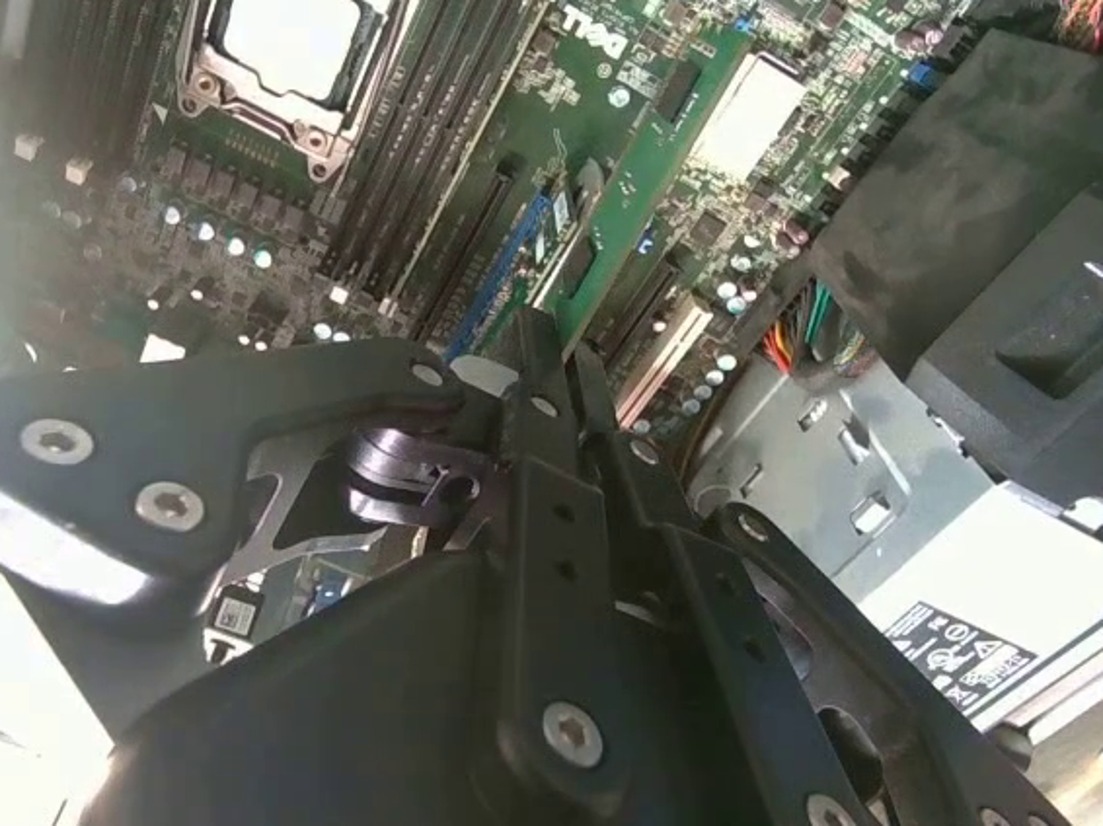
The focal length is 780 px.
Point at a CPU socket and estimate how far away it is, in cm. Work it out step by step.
Pixel: (295, 32)
Edge pixels: (191, 23), (390, 63)
Apparent size = sqrt((390 - 191)^2 + (63 - 23)^2) = 203 px
Actual size ≈ 7.5 cm
Depth = focal length * actual size / apparent size = 780 * 7.5 / 203 = 28.8 cm
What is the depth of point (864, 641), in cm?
10.6
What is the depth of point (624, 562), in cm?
11.2
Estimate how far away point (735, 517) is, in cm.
12.5
